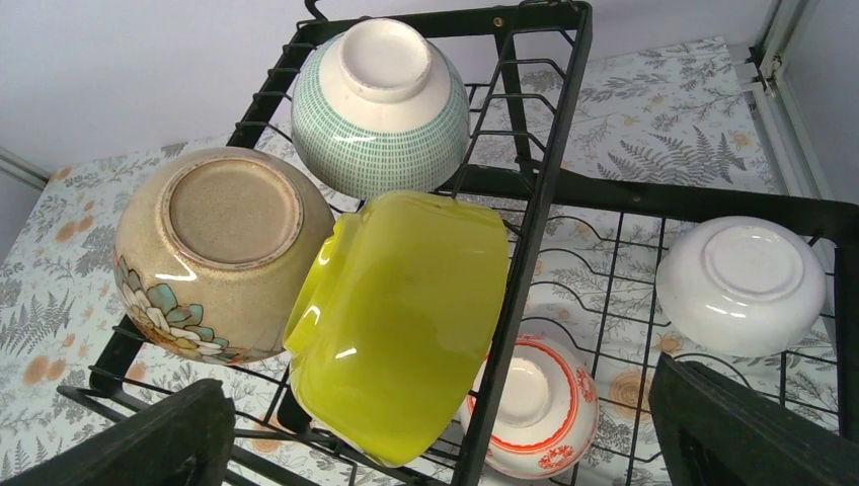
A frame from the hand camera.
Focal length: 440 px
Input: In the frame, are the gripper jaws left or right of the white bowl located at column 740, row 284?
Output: Left.
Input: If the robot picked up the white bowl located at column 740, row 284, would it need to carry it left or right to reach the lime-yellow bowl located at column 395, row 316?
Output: Left.
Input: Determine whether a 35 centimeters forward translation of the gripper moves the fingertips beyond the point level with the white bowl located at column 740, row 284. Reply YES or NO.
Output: YES.
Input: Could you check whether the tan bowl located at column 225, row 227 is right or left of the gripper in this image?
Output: Left.
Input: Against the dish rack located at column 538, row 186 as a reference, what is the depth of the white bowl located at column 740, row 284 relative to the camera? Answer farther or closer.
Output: Farther.
